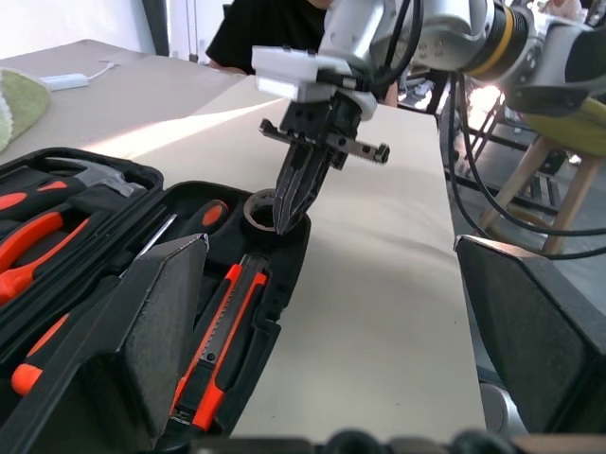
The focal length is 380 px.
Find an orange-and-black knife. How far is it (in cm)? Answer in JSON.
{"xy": [222, 349], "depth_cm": 21.6}
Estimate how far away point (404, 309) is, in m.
0.283
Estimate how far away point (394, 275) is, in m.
0.312
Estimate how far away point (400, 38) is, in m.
0.256
